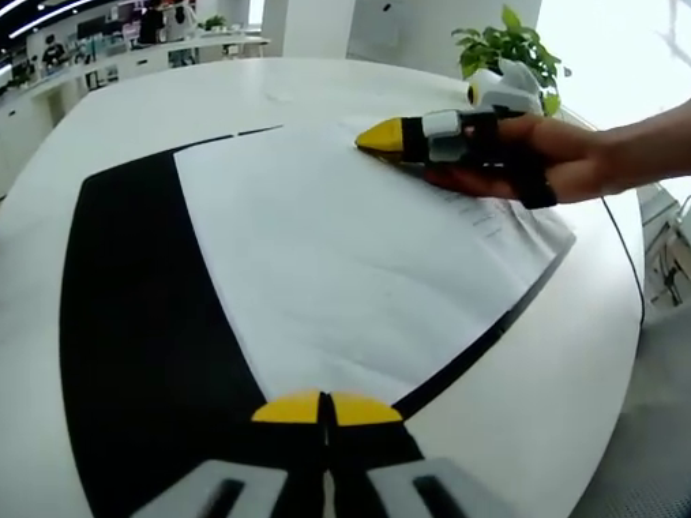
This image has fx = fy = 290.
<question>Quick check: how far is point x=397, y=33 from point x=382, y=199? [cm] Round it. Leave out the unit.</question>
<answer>329</answer>
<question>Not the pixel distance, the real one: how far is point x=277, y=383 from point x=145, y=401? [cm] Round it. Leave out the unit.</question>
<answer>7</answer>
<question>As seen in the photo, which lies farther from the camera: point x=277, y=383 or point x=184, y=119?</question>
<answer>point x=184, y=119</answer>
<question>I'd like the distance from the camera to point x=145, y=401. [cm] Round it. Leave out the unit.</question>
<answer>10</answer>
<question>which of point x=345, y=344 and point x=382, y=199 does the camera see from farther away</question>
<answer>point x=382, y=199</answer>
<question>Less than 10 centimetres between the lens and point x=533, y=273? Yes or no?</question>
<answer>No.</answer>
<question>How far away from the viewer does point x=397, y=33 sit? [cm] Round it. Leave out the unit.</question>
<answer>239</answer>
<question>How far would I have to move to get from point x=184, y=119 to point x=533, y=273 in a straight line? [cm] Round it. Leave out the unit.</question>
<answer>44</answer>
